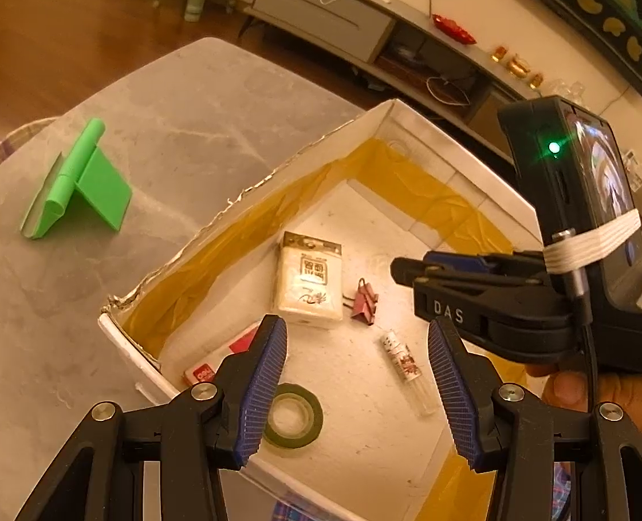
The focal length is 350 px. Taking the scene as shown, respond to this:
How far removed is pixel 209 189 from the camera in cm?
32.9

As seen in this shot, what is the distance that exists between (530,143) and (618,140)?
2082 millimetres

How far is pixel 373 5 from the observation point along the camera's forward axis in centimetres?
112.9

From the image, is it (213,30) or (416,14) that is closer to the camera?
(416,14)

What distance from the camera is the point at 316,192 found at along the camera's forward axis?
318 mm

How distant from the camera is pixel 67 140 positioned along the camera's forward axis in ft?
0.946

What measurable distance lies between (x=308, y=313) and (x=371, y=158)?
18.5 centimetres

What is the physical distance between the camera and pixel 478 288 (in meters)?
0.146

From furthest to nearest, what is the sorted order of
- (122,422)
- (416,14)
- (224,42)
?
(416,14), (224,42), (122,422)

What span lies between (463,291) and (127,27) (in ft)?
5.986

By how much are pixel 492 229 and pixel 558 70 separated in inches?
64.43

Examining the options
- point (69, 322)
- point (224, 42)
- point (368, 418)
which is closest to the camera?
point (69, 322)

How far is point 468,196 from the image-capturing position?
1.070 ft

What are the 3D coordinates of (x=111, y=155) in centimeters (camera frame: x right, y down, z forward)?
(-21.6, -10.1, 30.4)

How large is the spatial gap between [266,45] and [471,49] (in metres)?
0.979

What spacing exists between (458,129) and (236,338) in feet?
5.426

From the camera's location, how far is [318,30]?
1286mm

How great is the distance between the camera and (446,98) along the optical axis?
135.4 centimetres

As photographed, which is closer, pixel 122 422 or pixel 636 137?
pixel 122 422

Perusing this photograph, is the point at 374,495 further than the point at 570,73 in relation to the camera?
No

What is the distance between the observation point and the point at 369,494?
0.224 m

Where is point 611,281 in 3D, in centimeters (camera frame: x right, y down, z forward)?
(10.2, 1.0, 9.4)

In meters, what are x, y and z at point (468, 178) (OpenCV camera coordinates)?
(0.141, -0.078, 0.314)
